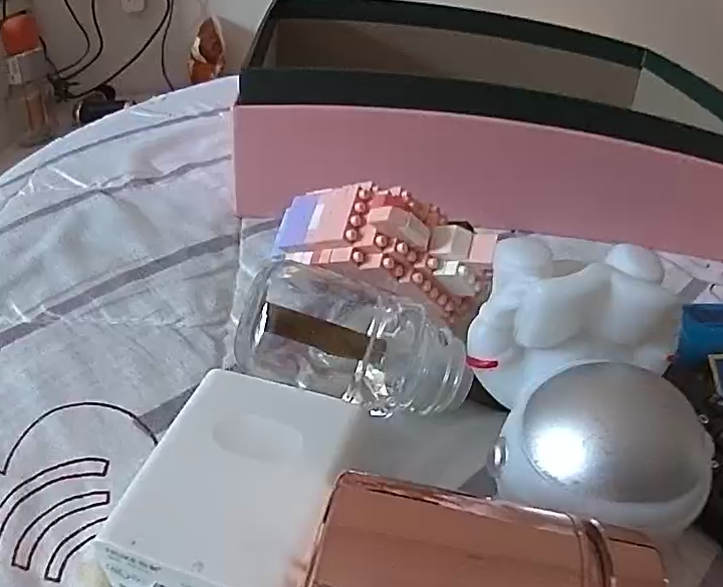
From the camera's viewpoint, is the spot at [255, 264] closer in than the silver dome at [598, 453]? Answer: no
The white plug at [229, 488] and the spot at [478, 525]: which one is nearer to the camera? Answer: The spot at [478, 525] is closer.
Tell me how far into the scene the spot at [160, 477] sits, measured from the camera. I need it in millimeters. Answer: 108 millimeters or so.
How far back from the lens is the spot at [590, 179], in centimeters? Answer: 23.8 centimeters.
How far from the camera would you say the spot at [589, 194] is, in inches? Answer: The camera is 9.6 inches from the spot at [589, 194].
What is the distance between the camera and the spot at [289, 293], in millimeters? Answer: Roughly 148 millimeters from the viewpoint.
